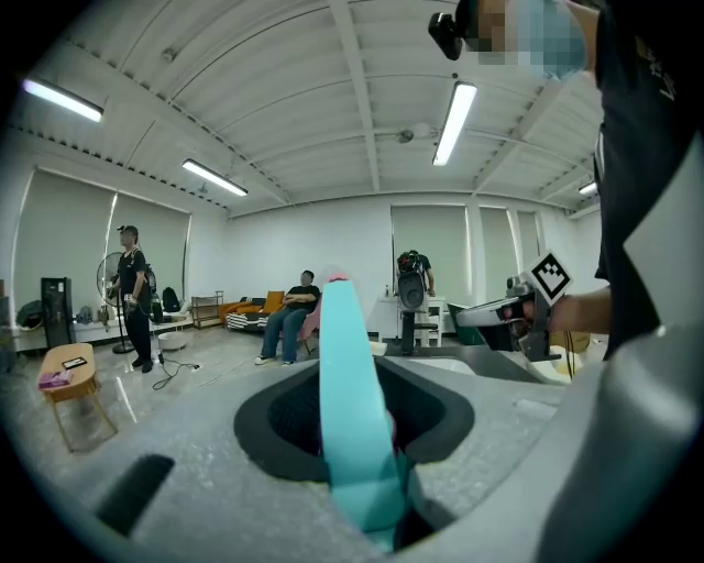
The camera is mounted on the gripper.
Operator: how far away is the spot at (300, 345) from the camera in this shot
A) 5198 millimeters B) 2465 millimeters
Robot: B)
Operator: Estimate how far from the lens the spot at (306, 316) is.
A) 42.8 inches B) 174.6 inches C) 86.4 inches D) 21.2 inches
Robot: C)
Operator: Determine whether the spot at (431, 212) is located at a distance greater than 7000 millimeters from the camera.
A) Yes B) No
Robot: B)
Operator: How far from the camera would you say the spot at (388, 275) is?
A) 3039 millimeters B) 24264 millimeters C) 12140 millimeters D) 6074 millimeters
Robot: A)
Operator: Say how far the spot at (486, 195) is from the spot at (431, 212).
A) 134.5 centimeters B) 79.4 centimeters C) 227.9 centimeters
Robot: A)
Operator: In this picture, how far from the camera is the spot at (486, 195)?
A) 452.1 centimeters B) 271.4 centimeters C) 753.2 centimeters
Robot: B)
